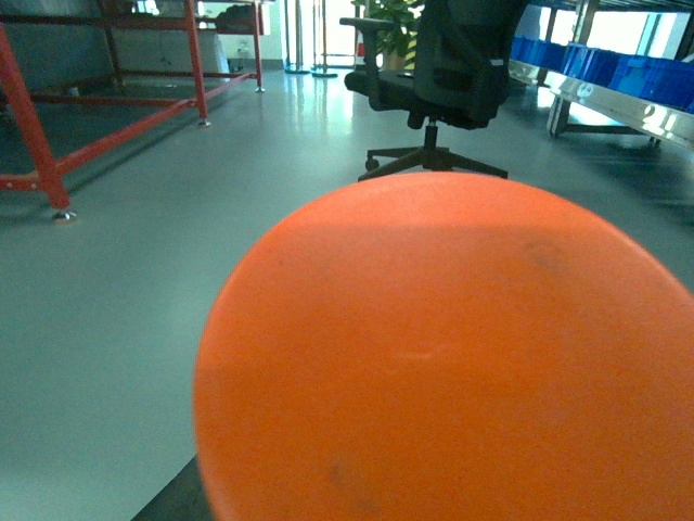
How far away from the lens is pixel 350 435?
0.065m

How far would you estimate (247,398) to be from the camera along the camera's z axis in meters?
0.070

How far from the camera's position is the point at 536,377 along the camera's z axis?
0.226 feet

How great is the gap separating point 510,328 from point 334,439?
0.034 meters

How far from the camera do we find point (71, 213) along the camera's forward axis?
1.494m

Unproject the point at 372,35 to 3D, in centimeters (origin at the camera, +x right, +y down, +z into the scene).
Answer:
(6.0, -79.9, 148.3)

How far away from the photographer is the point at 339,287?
0.081 metres

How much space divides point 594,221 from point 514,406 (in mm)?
48

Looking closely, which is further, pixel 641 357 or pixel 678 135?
pixel 678 135

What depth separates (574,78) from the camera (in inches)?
85.49

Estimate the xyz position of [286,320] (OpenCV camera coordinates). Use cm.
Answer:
(-1.2, 0.9, 7.7)

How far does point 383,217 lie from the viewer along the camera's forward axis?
93 mm

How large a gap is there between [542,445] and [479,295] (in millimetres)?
26

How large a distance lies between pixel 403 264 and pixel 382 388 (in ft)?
0.081

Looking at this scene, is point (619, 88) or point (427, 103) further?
point (619, 88)

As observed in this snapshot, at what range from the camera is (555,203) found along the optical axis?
0.095m

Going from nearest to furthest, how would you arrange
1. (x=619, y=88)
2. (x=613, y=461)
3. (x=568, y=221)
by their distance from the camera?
(x=613, y=461), (x=568, y=221), (x=619, y=88)

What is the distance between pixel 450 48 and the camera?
4.532 feet

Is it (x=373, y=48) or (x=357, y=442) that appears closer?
(x=357, y=442)

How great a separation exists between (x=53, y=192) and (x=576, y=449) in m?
1.733

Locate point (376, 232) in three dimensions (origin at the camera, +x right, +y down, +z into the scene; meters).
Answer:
(0.004, -0.007, 0.089)

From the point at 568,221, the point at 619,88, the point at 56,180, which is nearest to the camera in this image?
the point at 568,221
